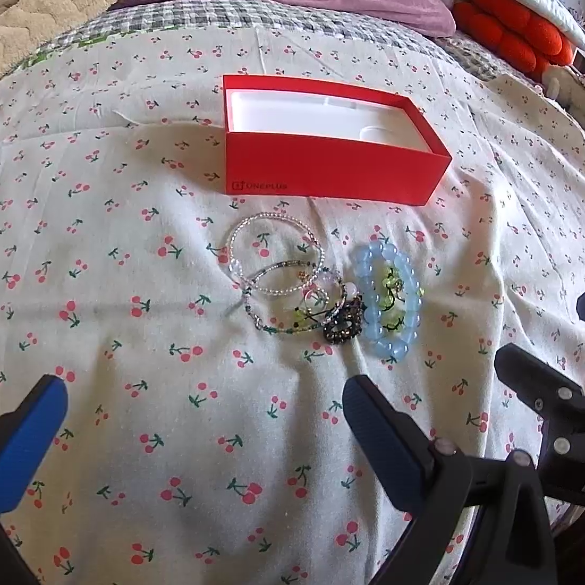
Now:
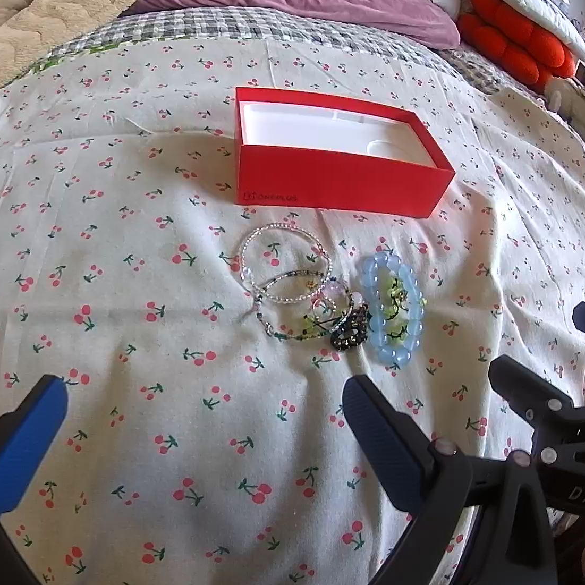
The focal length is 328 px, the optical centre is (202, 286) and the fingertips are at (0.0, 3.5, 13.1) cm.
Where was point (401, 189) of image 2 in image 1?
[396, 176]
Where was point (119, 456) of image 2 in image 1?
[105, 455]
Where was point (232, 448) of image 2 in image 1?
[220, 447]
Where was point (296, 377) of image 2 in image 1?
[287, 372]
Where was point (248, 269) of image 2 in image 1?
[237, 260]
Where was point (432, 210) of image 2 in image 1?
[428, 196]
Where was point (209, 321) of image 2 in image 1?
[196, 315]
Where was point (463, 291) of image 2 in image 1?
[462, 280]
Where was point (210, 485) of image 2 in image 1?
[199, 484]
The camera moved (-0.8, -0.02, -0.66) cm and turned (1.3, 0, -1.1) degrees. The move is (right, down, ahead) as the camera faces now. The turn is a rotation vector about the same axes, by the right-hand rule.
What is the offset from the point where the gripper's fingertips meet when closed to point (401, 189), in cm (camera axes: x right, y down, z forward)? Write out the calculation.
Same point in image 1: (396, 176)
Lens distortion: too large to triangulate
Estimated depth ≈ 21.6 cm
Right of the camera ≈ 15.7 cm
Down from the camera ≈ -7.6 cm
From the fingertips = (right, down, depth) − fingertips = (15.7, -7.6, 21.6) − (0.0, 3.5, 13.1) = (15.7, -11.1, 8.5) cm
If I closed now, would that point be between the fingertips? no
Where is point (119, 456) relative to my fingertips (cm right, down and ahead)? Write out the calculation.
Same point in image 1: (105, 455)
Lens distortion: too large to triangulate
Estimated depth ≈ 15.7 cm
Right of the camera ≈ -4.5 cm
Down from the camera ≈ 9.2 cm
From the fingertips = (right, down, depth) − fingertips = (-4.5, 9.2, 15.7) − (0.0, 3.5, 13.1) = (-4.5, 5.7, 2.6) cm
If I closed now, would that point be between the fingertips? no
